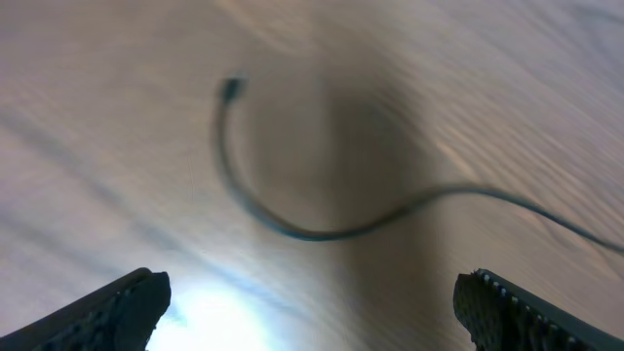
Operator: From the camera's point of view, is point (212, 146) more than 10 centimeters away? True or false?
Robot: True
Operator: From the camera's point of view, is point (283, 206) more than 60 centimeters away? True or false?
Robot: False
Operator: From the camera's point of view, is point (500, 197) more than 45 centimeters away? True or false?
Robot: False
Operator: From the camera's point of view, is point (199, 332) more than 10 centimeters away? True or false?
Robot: True
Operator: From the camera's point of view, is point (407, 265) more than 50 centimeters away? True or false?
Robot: False
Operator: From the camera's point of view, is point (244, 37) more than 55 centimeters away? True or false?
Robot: False
